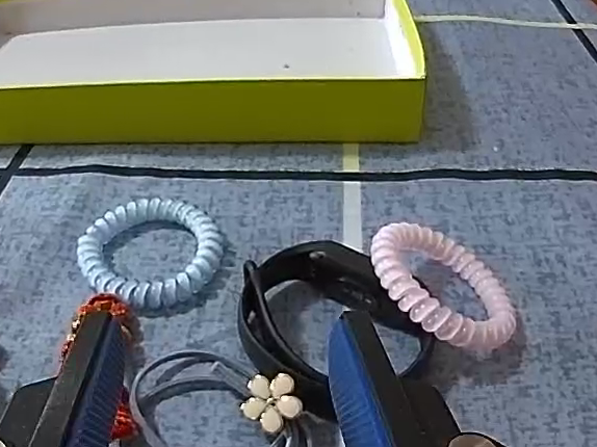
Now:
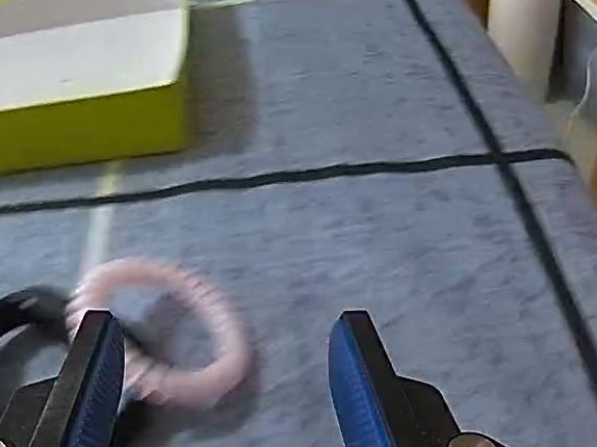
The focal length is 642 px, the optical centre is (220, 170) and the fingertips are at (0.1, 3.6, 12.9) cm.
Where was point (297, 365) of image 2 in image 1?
[551, 328]
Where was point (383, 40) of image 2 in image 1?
[569, 69]
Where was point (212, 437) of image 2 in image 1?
[490, 383]
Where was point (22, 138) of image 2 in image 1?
[250, 112]
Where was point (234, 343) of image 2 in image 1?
[501, 305]
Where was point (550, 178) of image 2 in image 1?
out of view
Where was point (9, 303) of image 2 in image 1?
[295, 253]
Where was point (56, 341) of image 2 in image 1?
[331, 297]
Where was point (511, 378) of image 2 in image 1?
out of view
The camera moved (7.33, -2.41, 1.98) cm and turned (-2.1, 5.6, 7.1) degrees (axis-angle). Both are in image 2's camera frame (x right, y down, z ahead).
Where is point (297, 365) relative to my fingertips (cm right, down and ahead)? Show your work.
Match in image 1: (551, 328)
Lens distortion: too large to triangulate
Depth ~ 17.8 cm
Right of the camera ~ 2.2 cm
Down from the camera ~ 5.6 cm
From the fingertips = (right, down, depth) - fingertips = (2.2, 5.6, 17.8) - (0.1, 3.6, 12.9) = (2.1, 2.0, 4.9) cm
Between the fingers? no
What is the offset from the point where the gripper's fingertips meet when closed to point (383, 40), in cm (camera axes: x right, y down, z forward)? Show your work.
Match in image 1: (569, 69)
Lens distortion: too large to triangulate
Depth ~ 31.7 cm
Right of the camera ~ 8.3 cm
Down from the camera ~ -6.7 cm
From the fingertips = (right, down, depth) - fingertips = (8.3, -6.7, 31.7) - (0.1, 3.6, 12.9) = (8.2, -10.3, 18.8) cm
Between the fingers? no
